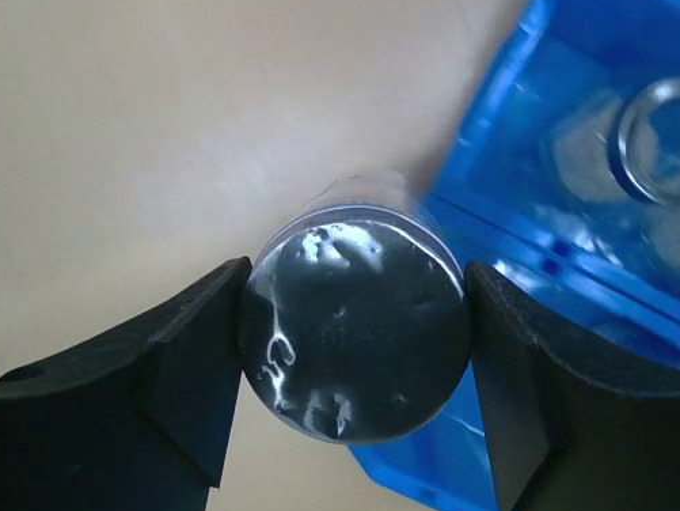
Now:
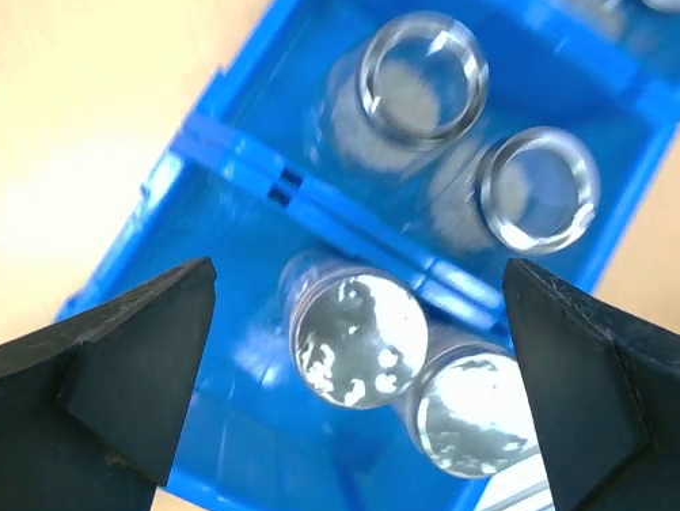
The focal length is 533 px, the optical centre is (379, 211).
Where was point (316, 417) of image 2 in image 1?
hidden
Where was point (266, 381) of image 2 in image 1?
hidden
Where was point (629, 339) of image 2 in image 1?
on the gripper
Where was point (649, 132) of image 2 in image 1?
out of view
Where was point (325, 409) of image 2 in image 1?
hidden
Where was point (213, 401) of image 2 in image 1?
[451, 427]
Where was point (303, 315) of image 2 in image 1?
hidden
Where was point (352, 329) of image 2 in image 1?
hidden
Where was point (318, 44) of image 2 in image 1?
[529, 88]
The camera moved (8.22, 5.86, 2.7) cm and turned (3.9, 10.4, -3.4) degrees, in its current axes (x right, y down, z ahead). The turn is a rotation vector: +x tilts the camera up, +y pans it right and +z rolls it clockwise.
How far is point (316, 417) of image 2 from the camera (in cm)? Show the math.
In image 1: hidden, so can't triangulate
Depth ≈ 36.5 cm
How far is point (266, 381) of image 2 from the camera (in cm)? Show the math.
In image 1: hidden, so can't triangulate
Depth ≈ 35.8 cm
